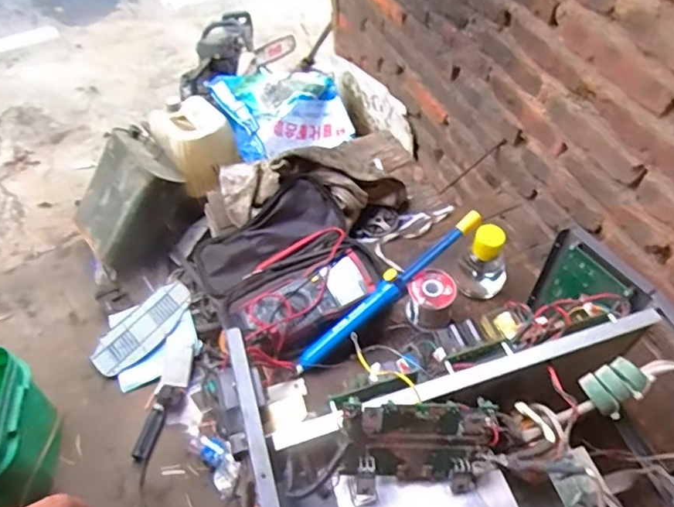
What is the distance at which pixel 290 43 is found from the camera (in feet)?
7.913

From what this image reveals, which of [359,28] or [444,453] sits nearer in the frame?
[444,453]

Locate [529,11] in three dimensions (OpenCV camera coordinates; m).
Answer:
(0.336, -0.422, 0.875)

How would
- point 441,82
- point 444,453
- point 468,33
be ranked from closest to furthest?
1. point 444,453
2. point 468,33
3. point 441,82

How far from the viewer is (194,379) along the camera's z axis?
1.623 meters

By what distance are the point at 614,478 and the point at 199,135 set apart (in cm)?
157.0

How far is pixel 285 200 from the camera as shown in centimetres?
79.8

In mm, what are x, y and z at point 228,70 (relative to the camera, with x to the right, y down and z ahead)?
(-403, -680, 1898)

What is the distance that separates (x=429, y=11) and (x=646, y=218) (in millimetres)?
666

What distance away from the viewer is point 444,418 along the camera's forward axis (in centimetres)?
43.4

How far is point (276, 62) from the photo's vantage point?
2410mm

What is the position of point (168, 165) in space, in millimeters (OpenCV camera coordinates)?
(-560, -296, 1720)

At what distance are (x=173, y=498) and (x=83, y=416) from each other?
0.393 metres

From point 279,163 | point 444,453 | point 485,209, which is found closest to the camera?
point 444,453

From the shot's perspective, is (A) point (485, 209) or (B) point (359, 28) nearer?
(A) point (485, 209)

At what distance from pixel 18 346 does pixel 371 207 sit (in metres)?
1.513

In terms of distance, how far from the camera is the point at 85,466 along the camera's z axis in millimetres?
1485

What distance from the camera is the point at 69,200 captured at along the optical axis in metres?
2.292

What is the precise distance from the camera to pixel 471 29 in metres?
1.046

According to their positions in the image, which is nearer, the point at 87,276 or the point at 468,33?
the point at 468,33

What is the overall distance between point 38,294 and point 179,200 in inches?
22.71

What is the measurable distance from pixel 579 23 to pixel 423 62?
21.01 inches

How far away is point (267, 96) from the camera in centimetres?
168.6
